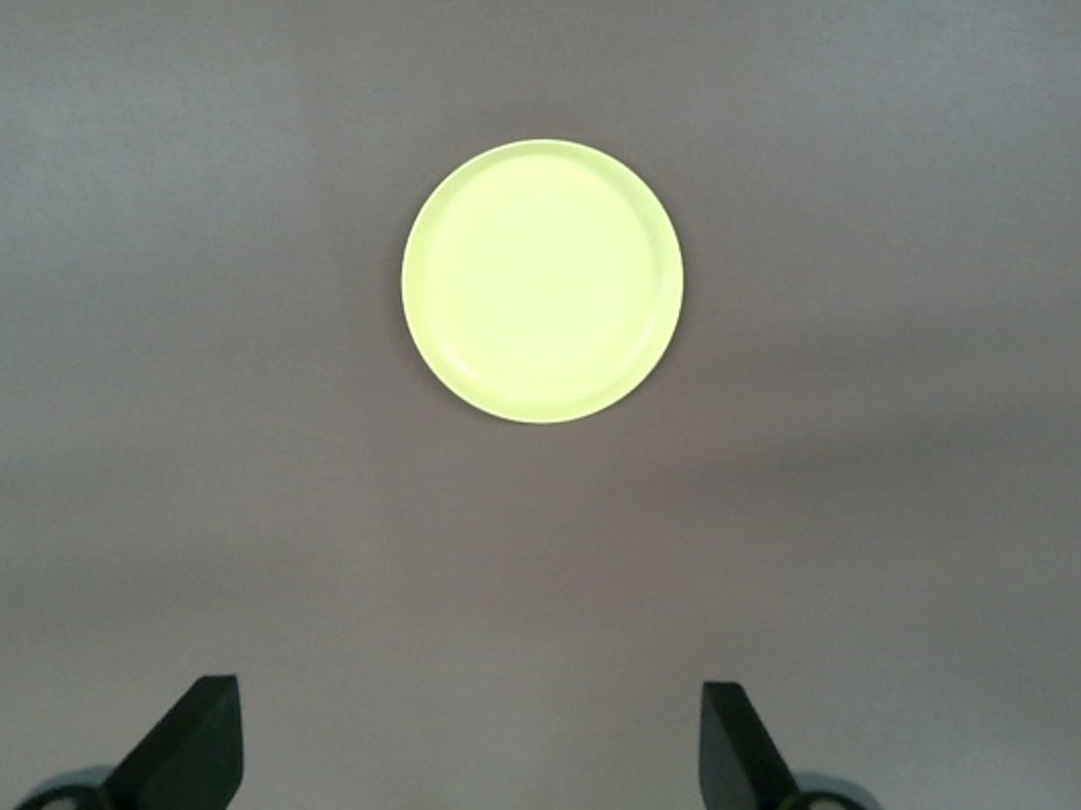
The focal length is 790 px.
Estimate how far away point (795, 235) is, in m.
0.522
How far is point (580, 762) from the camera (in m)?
0.623
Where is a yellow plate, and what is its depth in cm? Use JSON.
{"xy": [542, 281], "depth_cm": 52.4}
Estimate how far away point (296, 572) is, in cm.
57.6
